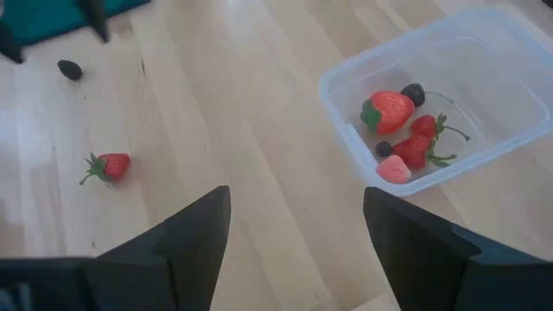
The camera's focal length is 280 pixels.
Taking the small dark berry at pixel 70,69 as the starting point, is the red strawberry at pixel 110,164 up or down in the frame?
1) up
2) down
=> 2
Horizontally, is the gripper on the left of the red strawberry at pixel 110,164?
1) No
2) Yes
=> 1
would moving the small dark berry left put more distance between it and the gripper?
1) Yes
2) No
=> 1
